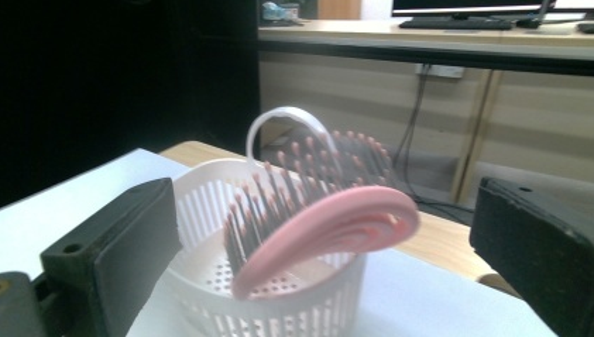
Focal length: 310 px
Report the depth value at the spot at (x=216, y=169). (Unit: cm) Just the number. 26.9
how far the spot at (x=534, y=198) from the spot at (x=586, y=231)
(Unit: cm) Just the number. 1.5
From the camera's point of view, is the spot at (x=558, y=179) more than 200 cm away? No.
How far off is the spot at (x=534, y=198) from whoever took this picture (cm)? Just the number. 7.6
